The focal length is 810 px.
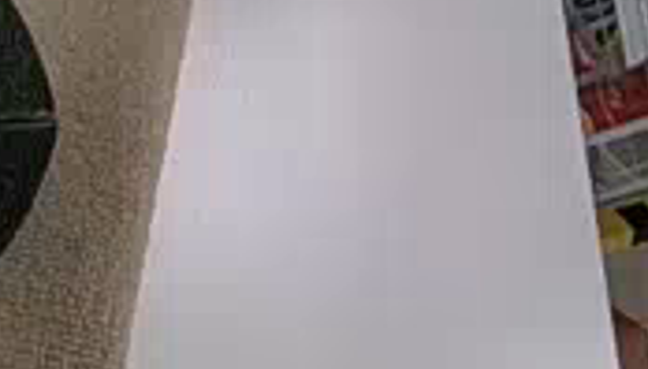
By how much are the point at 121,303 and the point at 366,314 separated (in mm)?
112

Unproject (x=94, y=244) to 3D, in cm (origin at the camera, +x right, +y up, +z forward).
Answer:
(-5.9, -1.5, 21.1)

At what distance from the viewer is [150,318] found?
0.224 meters

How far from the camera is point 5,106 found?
172mm

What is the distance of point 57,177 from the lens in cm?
20.7

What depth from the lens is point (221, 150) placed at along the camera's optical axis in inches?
10.42

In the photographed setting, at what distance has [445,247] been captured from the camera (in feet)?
1.174

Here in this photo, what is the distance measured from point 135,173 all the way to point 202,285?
0.132ft

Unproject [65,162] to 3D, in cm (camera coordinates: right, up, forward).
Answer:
(-6.7, 0.6, 21.0)

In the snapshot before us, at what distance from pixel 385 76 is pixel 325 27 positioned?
0.040 metres

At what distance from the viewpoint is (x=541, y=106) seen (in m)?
0.502

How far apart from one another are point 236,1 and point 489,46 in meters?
0.216

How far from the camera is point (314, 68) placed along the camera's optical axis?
0.320 m

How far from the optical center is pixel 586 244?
1.613ft

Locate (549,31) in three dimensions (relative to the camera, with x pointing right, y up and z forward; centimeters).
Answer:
(15.7, 10.7, 55.8)

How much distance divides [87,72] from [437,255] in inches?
7.23

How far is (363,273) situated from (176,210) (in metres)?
0.090

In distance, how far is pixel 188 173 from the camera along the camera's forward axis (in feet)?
0.821
